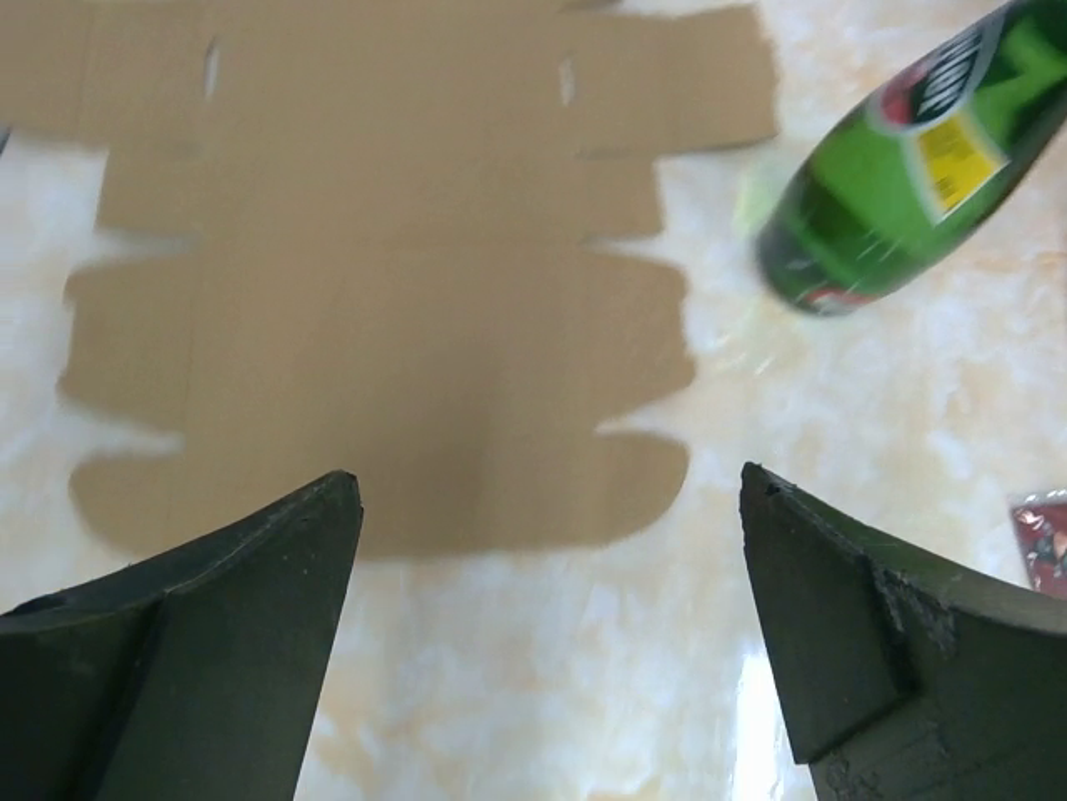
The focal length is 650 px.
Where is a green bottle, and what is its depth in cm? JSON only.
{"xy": [927, 157], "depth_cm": 21.1}
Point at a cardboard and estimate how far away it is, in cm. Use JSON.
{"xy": [394, 309], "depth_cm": 29.2}
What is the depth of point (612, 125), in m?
0.330
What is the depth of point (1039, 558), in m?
0.286
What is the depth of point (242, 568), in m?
0.093
